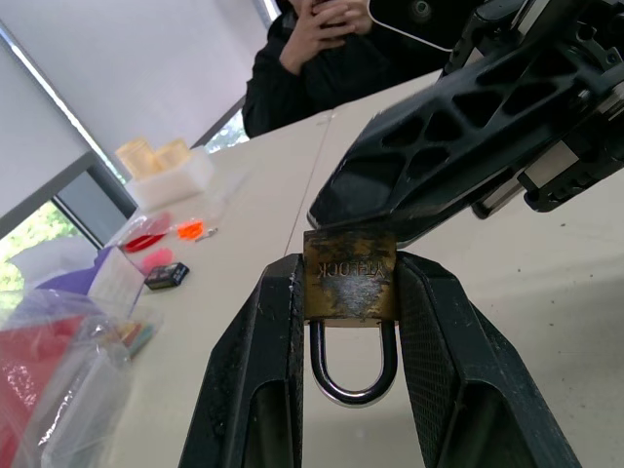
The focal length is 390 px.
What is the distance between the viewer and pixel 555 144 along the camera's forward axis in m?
0.096

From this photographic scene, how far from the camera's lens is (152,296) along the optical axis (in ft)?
1.341

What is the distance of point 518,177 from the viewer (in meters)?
0.107

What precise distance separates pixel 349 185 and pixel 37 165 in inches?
34.92

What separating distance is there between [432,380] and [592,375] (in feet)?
0.577

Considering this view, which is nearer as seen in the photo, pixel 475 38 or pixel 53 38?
pixel 475 38

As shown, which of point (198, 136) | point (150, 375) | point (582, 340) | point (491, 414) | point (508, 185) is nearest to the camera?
point (491, 414)

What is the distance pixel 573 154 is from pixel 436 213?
3.6cm

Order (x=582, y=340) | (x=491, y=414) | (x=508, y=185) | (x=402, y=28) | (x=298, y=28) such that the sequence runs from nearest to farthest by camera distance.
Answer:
1. (x=491, y=414)
2. (x=508, y=185)
3. (x=402, y=28)
4. (x=582, y=340)
5. (x=298, y=28)

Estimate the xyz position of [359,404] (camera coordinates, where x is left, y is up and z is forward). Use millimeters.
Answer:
(-11, -40, 91)

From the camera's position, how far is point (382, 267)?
9.2cm

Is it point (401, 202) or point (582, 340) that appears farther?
point (582, 340)

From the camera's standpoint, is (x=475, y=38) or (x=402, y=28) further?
(x=402, y=28)

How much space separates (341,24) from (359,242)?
2.555 ft

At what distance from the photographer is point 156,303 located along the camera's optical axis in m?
0.397

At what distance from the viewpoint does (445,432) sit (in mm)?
63

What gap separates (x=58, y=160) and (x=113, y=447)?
73.4 centimetres

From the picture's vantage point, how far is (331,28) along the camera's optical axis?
75.1 centimetres

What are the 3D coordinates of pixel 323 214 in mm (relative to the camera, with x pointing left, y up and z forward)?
(-3, 6, 99)

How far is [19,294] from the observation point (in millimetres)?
356

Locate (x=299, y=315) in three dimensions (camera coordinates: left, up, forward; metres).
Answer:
(0.002, -0.016, 0.078)

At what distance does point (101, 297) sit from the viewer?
364 millimetres

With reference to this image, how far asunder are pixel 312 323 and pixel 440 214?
0.153ft
